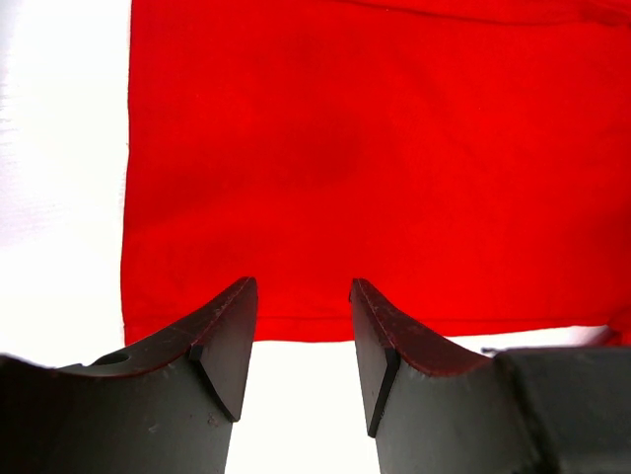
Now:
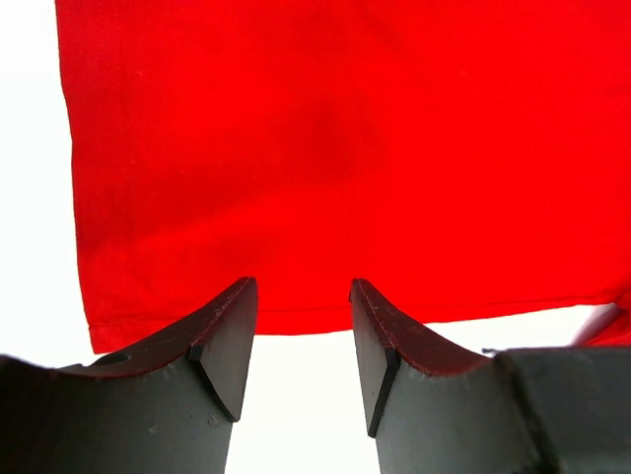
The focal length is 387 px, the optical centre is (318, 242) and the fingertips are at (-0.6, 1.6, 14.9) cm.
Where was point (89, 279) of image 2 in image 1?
[128, 276]
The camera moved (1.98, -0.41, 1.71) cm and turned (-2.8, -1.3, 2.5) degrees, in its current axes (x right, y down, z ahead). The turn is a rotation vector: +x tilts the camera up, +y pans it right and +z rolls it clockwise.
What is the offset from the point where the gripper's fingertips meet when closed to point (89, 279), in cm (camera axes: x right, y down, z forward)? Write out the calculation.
In image 1: (128, 276)
Lens distortion: small
Without the rotation = (128, 276) rotated by (2.8, 1.3, -2.5) degrees = (141, 265)
Shift in x = 141 - 89 = 52 px
Pixels from centre = 141 - 318 = -177 px
Depth = (focal length · move right - pixels from centre · move ahead) / shift = (387 · 1.98 - (-177) · 1.71) / 52 = (766.26 - (-302.67)) / 52 = 1068.93 / 52 = 20.6 cm
Right of the camera = (x - centre x) · depth / focal length = (89 - 318) · 20.6 / 387 = -12.2 cm
Down from the camera = (y - centre y) · depth / focal length = (279 - 242) · 20.6 / 387 = 2.0 cm
Offset = (right, down, depth) - fingertips = (-12.2, 2.0, 20.6) - (-0.6, 1.6, 14.9) = (-11.6, 0.4, 5.7) cm
Between the fingers? no
